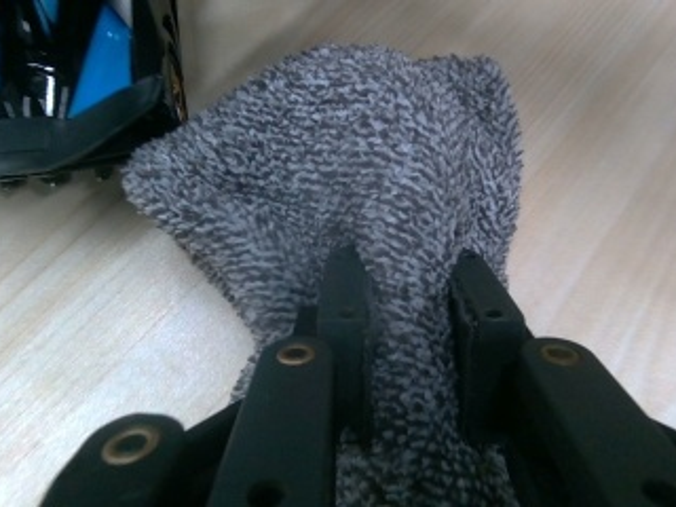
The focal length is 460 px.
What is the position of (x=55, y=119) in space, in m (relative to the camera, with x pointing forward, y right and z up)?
(0.101, -0.061, 0.029)

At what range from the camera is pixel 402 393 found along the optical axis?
0.076 m

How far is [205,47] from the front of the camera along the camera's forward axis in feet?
0.488

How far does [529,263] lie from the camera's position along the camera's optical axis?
0.139 m

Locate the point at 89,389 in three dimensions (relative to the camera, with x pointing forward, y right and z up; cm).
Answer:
(11.4, -6.1, -3.3)

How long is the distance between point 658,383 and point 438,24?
0.456ft

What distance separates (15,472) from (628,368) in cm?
16.3

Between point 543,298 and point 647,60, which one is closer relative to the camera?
point 543,298

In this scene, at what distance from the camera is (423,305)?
3.16 inches

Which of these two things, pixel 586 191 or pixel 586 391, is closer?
pixel 586 391

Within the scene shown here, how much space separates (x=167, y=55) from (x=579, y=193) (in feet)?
0.431

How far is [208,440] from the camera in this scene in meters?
0.063

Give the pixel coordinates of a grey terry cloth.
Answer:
[364,159]

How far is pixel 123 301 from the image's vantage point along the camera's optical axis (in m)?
0.121

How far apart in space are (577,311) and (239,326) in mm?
100

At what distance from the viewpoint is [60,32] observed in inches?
4.41

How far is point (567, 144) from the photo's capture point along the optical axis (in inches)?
6.07

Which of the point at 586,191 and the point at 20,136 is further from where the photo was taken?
the point at 586,191
